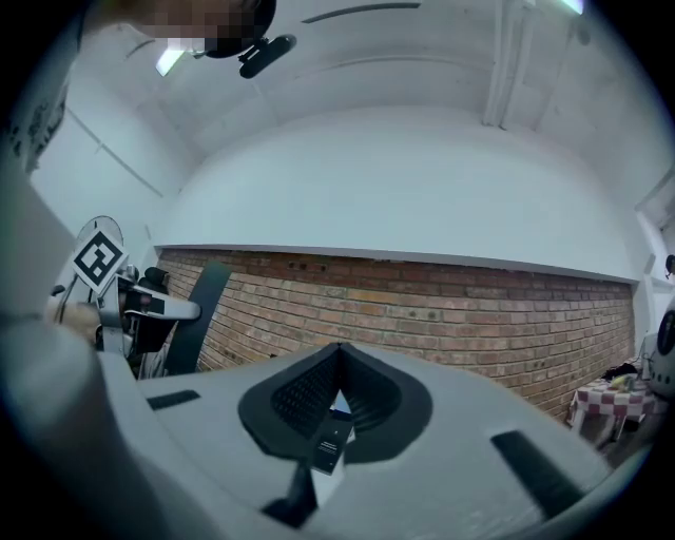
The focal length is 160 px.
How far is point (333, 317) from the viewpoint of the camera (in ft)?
2.361

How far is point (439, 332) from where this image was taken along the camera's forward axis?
58.3cm

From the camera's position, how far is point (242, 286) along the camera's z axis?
92.4 cm

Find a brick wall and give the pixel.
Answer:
[475,317]

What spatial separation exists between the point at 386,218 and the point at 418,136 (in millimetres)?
807

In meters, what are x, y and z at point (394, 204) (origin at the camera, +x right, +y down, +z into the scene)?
(0.266, -0.297, 0.702)

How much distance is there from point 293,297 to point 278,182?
31.24 inches

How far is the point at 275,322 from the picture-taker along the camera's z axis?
779mm

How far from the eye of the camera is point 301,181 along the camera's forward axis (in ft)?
3.080

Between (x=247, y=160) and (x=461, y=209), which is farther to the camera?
(x=247, y=160)

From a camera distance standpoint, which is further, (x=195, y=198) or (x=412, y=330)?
(x=195, y=198)

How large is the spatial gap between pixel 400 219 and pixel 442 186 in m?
0.326

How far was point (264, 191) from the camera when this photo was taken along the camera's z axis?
1.009m

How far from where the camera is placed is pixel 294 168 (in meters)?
1.024

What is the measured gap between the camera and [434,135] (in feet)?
2.774

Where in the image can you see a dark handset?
[329, 445]

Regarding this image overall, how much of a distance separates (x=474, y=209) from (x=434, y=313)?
0.524 meters

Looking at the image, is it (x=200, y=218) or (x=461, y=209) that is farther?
(x=200, y=218)

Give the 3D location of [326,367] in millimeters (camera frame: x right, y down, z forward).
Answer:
(-7, 61, 87)
